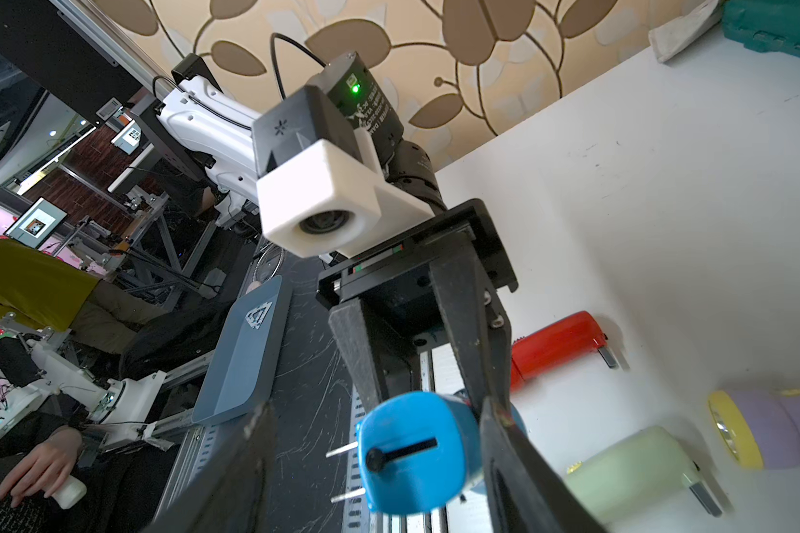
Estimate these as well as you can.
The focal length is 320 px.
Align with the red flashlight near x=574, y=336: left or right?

right

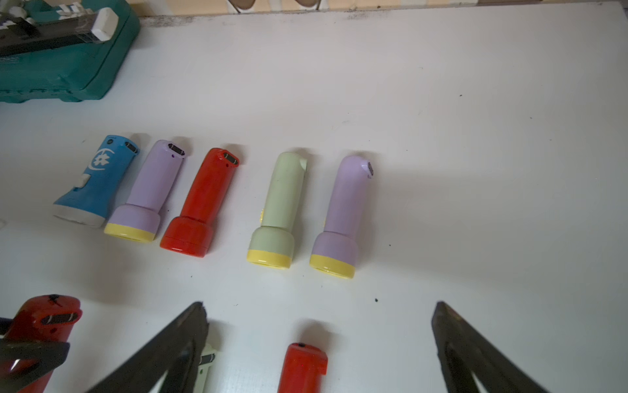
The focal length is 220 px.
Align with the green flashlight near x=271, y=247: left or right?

left

